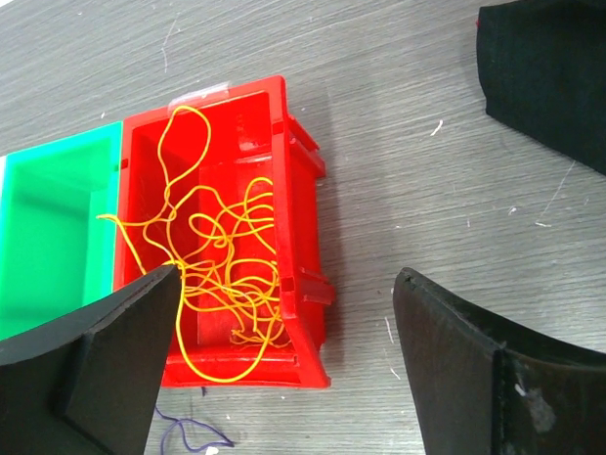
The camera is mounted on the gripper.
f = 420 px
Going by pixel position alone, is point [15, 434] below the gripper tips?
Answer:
yes
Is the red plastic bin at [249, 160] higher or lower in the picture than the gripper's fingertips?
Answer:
higher
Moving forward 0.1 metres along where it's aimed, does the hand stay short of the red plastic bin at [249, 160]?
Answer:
yes
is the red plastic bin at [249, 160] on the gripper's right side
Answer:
no
